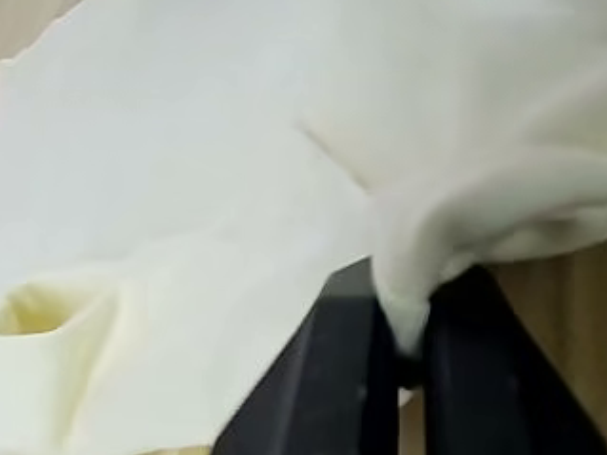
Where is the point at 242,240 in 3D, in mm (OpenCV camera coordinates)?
(-19, 4, 189)

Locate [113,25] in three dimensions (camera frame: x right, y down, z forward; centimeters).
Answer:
(-10.8, -11.7, 35.2)

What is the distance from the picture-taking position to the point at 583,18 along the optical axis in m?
0.13

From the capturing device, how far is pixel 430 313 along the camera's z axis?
0.07m

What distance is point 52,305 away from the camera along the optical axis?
227 millimetres

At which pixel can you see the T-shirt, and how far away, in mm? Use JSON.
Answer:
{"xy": [356, 69], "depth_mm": 184}

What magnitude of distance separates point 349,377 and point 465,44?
116mm

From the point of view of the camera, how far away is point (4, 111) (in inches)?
15.65

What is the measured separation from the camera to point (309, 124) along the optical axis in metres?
0.19

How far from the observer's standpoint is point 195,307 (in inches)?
7.40

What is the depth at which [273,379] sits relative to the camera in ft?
0.23

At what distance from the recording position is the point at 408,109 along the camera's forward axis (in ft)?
0.53

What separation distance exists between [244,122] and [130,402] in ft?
0.33
